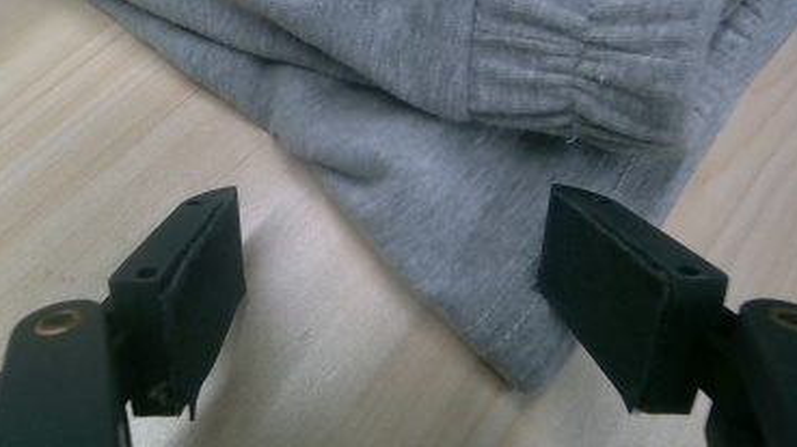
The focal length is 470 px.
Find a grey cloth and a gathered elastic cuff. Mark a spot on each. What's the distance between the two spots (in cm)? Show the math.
Grey cloth: pixel (474, 63), depth ≈ 10.1 cm
Gathered elastic cuff: pixel (597, 9), depth ≈ 9.5 cm
Offset across the image ≈ 2.5 cm
Depth offset = 10.1 − 9.5 = 0.6 cm
Distance = √(offset across the image² + depth offset²) = √(2.5² + 0.6²) = 2.6 cm
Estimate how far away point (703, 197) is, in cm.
12.2
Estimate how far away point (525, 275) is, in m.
0.093
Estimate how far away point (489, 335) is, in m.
0.100
